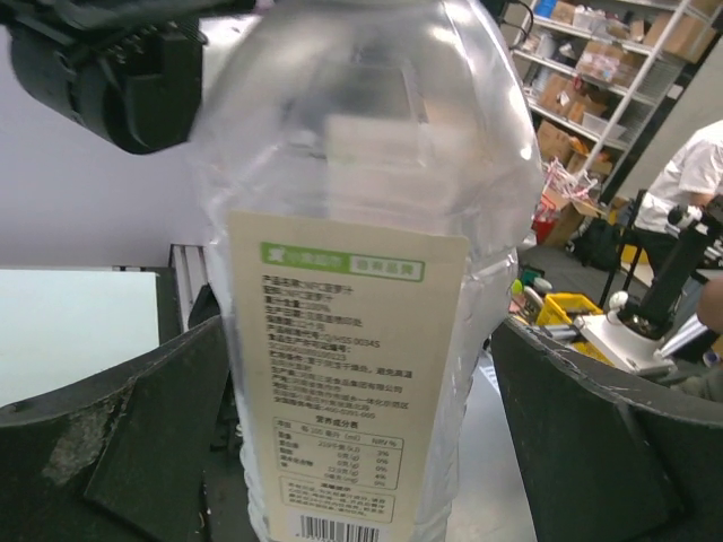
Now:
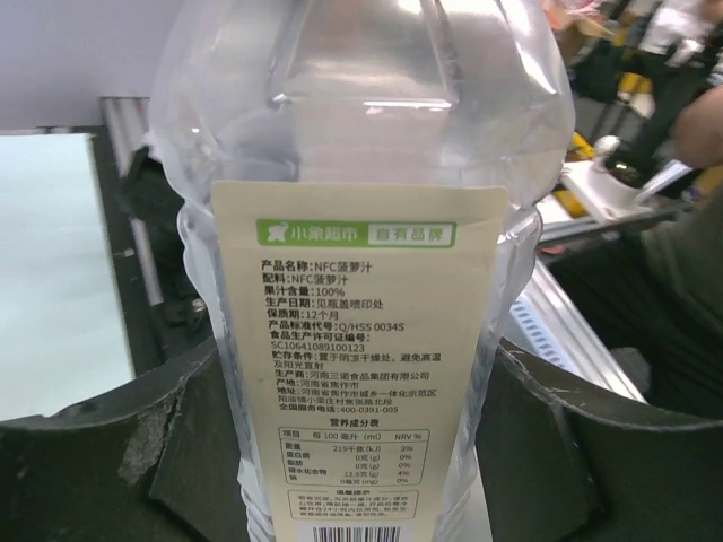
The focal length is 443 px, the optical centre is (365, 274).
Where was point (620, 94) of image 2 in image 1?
[622, 264]
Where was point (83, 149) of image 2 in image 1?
[149, 285]
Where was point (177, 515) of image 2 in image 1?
on the gripper
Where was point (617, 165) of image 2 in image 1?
[633, 319]
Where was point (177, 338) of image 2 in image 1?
[215, 462]
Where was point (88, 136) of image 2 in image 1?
[155, 274]
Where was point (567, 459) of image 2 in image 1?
on the gripper
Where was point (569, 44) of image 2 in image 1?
[569, 221]
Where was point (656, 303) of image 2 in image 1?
hidden
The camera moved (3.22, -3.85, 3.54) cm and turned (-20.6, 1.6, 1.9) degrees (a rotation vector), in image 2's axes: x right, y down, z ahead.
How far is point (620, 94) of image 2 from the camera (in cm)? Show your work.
In image 1: (622, 264)
Lens distortion: small
Without the rotation = (622, 264) rotated by (20.6, -1.6, -1.9) degrees = (622, 88)
Parallax in y = 88 − 94 = -6 px, too small to triangulate
Depth ≈ 325.8 cm
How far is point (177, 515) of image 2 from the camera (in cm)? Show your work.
In image 1: it moves with the camera, so can't triangulate
Depth ≈ 8.7 cm
